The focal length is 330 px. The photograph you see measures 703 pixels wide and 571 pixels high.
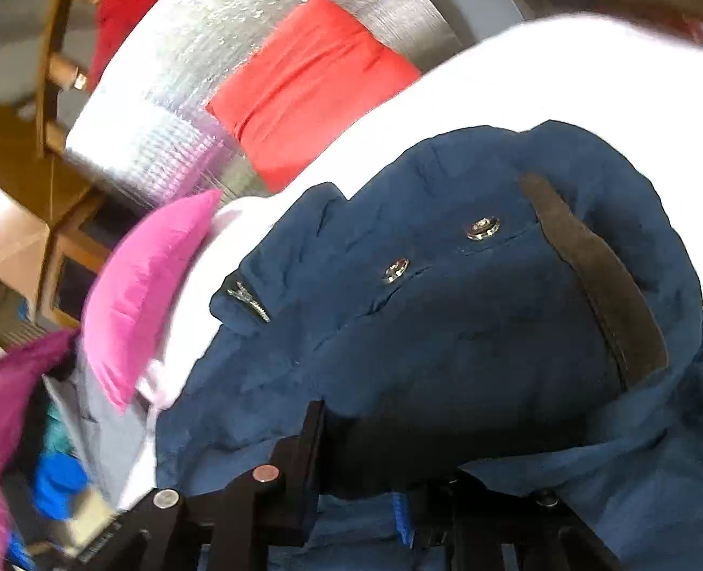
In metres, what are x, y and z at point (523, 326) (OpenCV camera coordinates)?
(0.059, 0.013, 0.102)

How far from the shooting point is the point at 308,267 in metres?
0.257

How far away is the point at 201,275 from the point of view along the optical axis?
19.34 inches

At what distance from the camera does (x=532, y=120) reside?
0.215 meters

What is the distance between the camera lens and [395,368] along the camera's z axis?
12.1 centimetres

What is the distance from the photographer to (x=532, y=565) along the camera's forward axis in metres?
0.042

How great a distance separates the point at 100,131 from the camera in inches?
25.28

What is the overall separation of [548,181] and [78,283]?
107.3 centimetres

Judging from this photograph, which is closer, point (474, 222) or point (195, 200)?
point (474, 222)

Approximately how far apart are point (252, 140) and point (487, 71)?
0.496 metres

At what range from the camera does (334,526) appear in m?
0.124

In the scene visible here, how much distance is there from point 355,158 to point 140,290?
1.189ft

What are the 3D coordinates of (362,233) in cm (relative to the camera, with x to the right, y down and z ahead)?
(0.8, -3.6, 22.8)

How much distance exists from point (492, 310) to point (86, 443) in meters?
0.824

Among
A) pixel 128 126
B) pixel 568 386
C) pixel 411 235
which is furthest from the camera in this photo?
pixel 128 126

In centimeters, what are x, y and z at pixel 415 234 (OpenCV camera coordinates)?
(3.6, -3.0, 18.4)

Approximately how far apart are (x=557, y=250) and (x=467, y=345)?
50 millimetres

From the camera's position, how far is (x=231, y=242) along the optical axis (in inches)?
19.74

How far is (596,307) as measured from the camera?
0.086 meters

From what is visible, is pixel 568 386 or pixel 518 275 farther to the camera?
pixel 518 275

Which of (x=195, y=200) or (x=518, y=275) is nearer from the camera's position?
(x=518, y=275)

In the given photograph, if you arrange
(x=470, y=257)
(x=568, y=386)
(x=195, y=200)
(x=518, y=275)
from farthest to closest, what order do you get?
(x=195, y=200) > (x=470, y=257) > (x=518, y=275) > (x=568, y=386)

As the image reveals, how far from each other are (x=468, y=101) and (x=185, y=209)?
418mm
